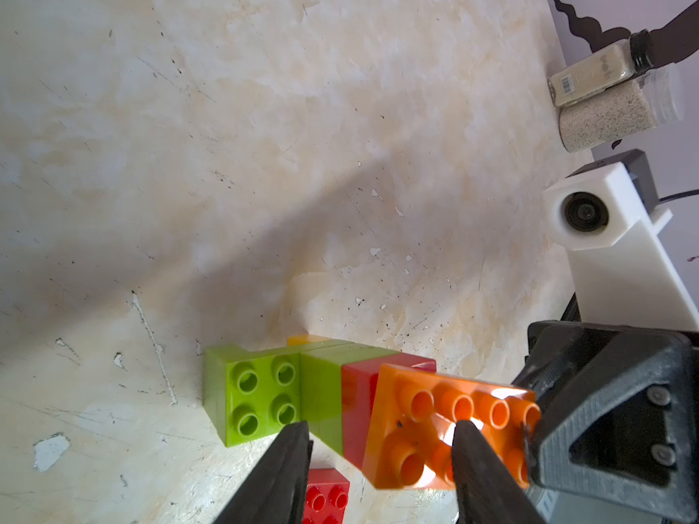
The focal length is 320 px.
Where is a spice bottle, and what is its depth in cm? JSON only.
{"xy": [625, 59], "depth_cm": 38.6}
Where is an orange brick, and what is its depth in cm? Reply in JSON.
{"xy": [420, 401], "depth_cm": 9.7}
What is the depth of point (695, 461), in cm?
12.7
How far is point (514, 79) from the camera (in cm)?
39.7
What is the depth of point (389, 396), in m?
0.095
